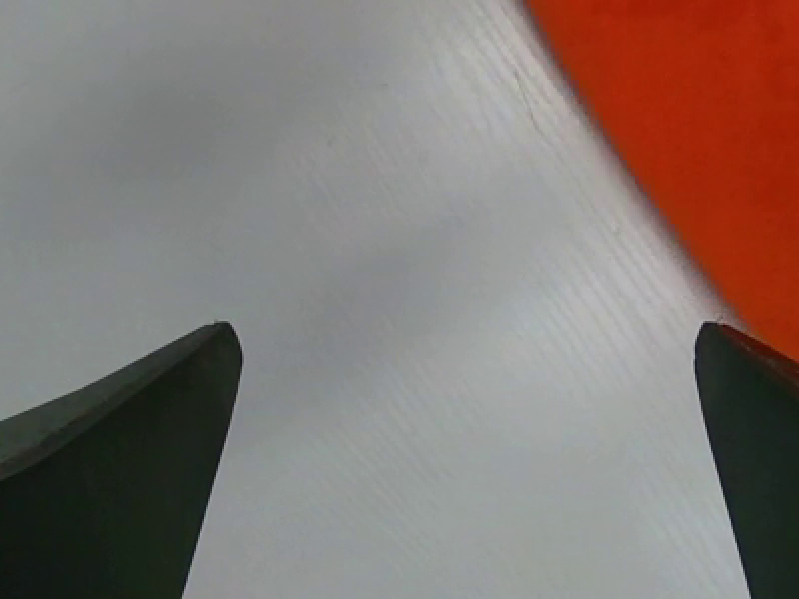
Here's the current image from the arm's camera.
Query: i need the depth for the orange t-shirt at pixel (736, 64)
Result: The orange t-shirt is at a depth of 28.1 centimeters.
Query: Which side of the fingers is the orange t-shirt on, and how far over?
Result: In the left-right direction, the orange t-shirt is displaced from the claw by 9.6 centimeters to the right.
